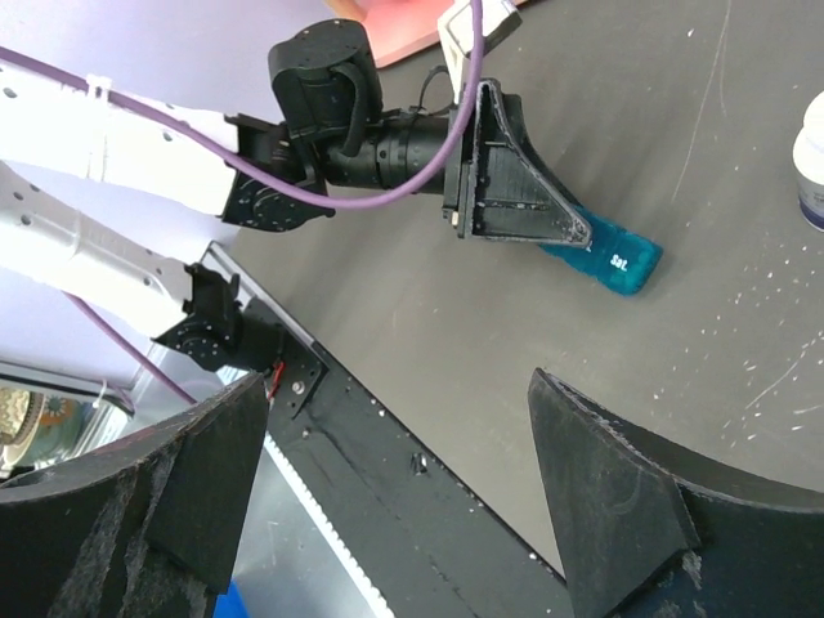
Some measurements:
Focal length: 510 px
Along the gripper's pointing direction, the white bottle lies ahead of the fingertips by 14.9 centimetres.
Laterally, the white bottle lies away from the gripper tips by 21.0 centimetres right.
